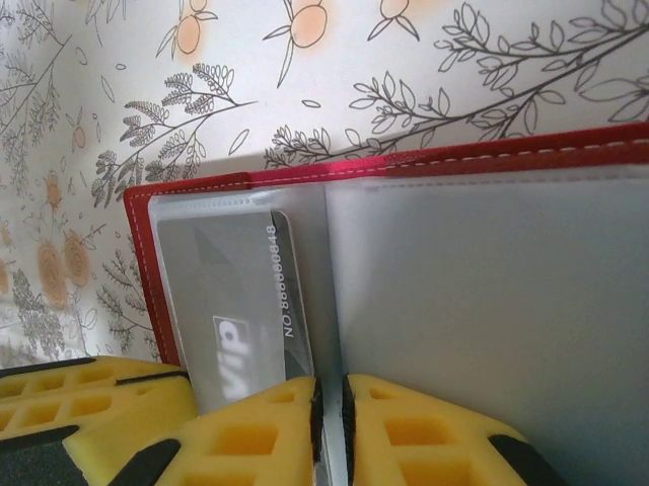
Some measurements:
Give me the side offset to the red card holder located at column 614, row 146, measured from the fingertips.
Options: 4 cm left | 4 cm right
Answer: 4 cm right
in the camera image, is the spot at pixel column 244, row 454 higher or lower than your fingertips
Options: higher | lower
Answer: lower
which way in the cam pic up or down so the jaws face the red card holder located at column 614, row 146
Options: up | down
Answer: up
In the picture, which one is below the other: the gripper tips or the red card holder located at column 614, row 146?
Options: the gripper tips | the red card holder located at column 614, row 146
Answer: the gripper tips
